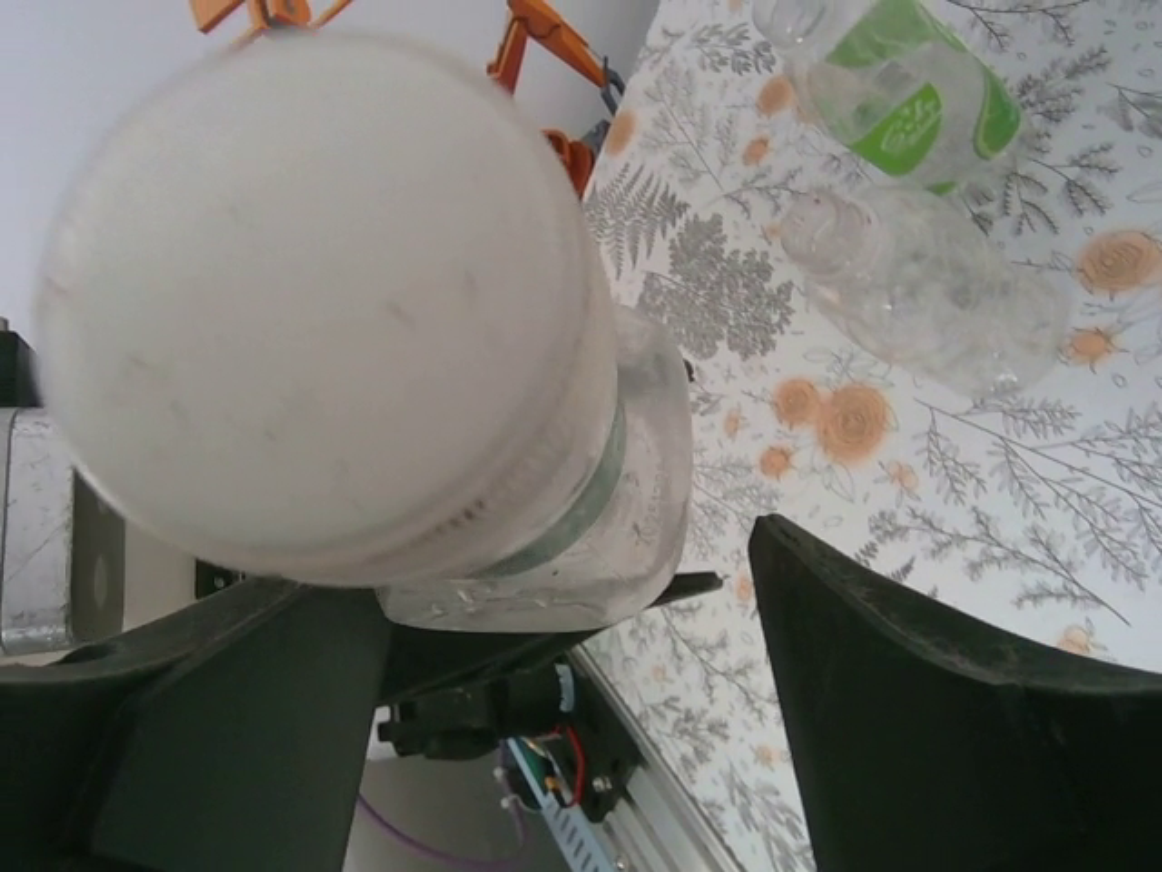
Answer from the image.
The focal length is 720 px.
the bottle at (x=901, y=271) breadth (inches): 2.7
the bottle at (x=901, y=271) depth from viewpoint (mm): 259
